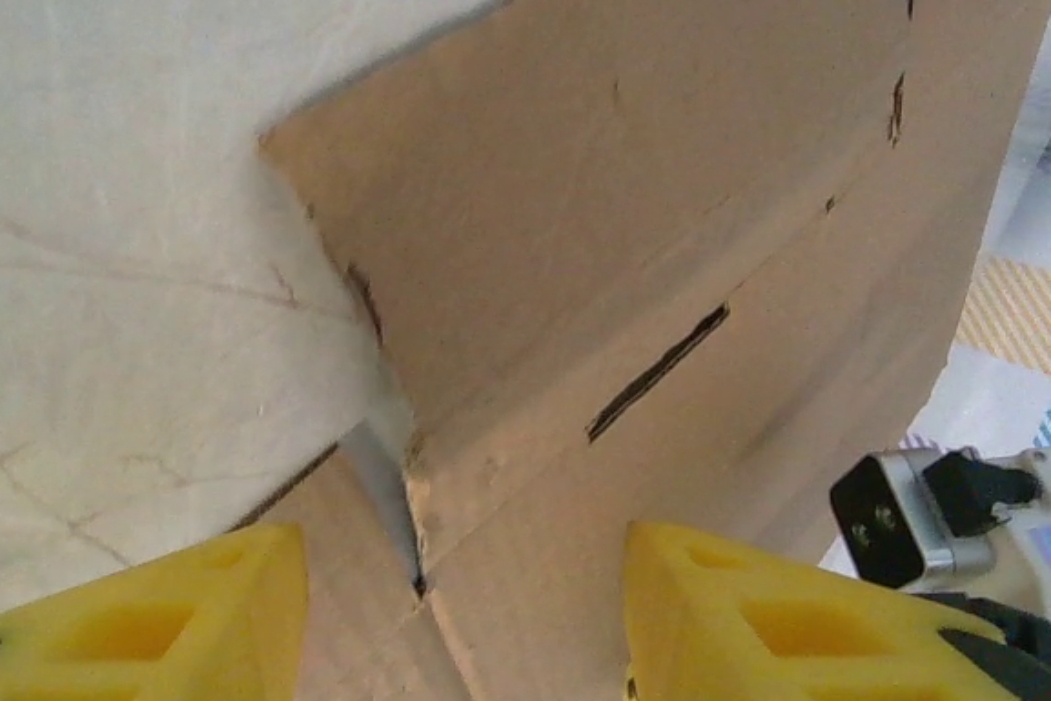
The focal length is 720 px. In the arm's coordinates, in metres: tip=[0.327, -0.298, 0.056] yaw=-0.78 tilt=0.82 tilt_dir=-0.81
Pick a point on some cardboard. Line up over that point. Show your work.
Cardboard: pixel (656, 219)
Where the gripper would land: (306, 445)
Error right in the picture ≈ 0.091 m
Error up in the picture ≈ 0.014 m
Picture right, in the arm's axes = (cos(yaw), sin(yaw)) = (cos(-0.78), sin(-0.78)) = (0.711, -0.703)
Picture up, in the arm's axes = (-sin(yaw), cos(yaw)) = (0.703, 0.711)
Move = error right * picture right + error up * picture up = 0.091 * (0.711, -0.703) + 0.014 * (0.703, 0.711) = (0.075, -0.054) m
New position = tip + move = (0.327, -0.298) + (0.075, -0.054) = (0.402, -0.352) m
Distance to move = sqrt(0.075^2 + (-0.054)^2) = 0.092 m
Lined up before the move (within 0.02 m)? 0.092 >= 0.02, so no
